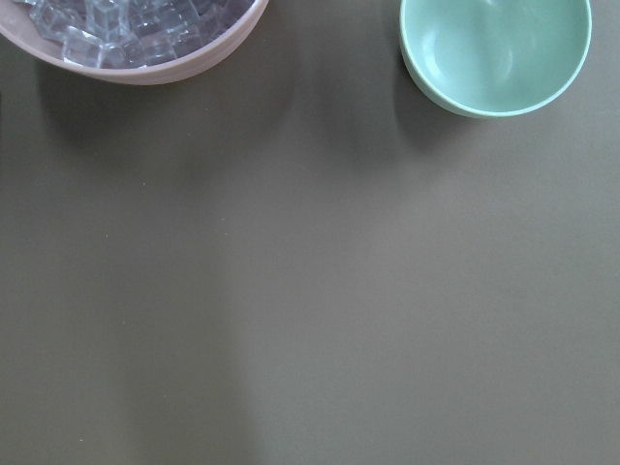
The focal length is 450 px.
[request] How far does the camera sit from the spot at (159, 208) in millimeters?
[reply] 351 millimeters
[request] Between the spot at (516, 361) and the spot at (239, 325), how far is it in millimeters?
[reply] 224 millimeters
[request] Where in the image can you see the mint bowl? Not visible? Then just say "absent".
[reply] (495, 54)
